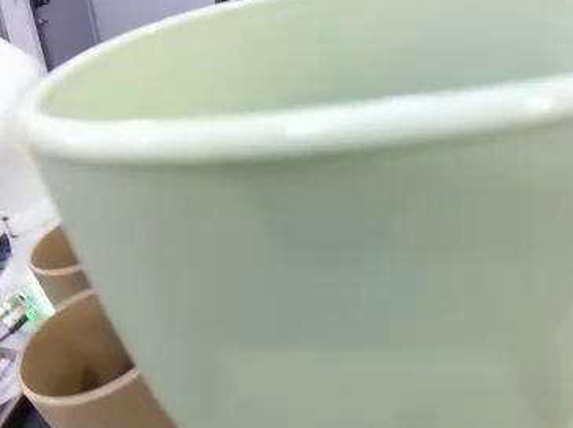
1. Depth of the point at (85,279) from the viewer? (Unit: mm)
322 mm
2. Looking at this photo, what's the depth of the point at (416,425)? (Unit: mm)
56 mm
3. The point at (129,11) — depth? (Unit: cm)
394.0 cm
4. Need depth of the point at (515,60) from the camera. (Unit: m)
0.091 m
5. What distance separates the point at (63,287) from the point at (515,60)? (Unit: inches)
11.7 in
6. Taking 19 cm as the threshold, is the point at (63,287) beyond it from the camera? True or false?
true
